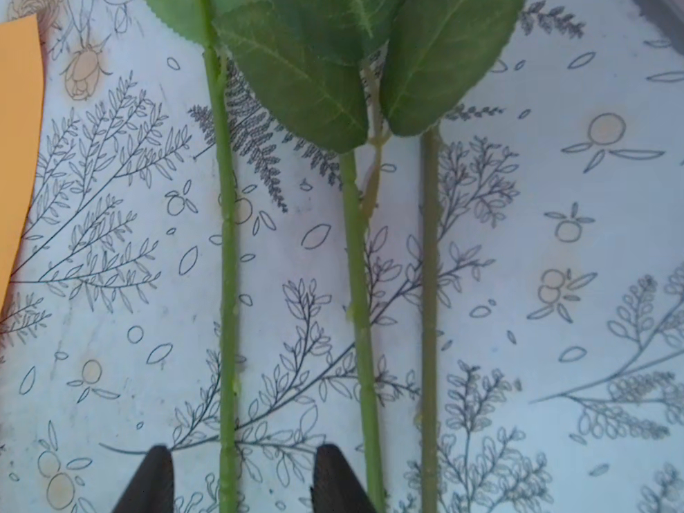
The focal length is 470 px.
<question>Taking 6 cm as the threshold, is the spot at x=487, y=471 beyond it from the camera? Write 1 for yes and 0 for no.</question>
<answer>1</answer>
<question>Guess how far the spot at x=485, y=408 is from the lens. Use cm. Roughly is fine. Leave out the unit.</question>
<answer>15</answer>
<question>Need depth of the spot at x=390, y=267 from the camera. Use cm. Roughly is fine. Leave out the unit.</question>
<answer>15</answer>
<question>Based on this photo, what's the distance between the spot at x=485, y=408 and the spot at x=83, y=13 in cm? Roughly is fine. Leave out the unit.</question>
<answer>19</answer>
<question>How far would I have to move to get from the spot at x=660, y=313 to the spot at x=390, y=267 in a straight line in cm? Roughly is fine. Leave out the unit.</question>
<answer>7</answer>
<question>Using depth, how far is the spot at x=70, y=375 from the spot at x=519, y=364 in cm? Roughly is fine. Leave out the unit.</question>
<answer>15</answer>
